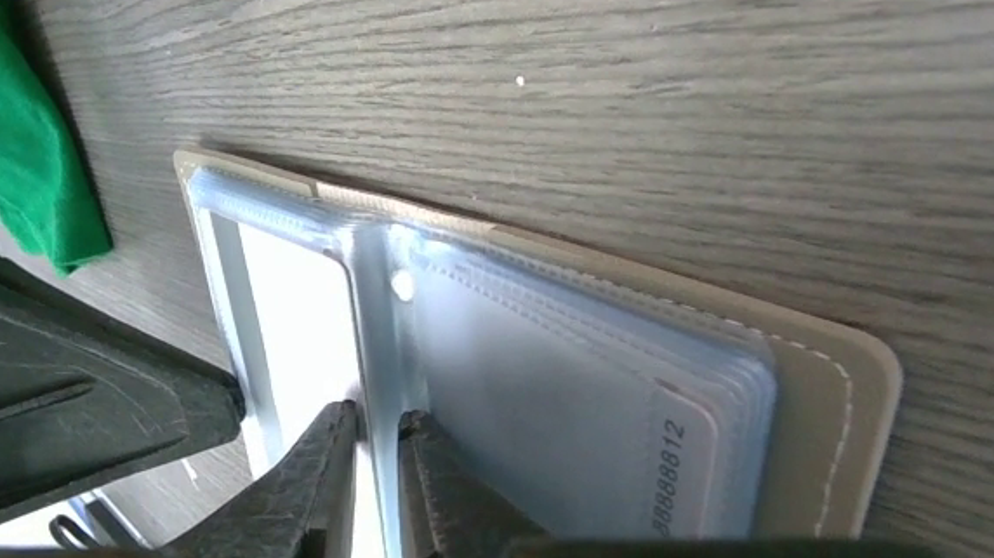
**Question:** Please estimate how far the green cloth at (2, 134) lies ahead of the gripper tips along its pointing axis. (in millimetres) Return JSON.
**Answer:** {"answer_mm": 141}

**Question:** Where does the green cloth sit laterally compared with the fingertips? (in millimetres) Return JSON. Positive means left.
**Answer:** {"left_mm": 134}

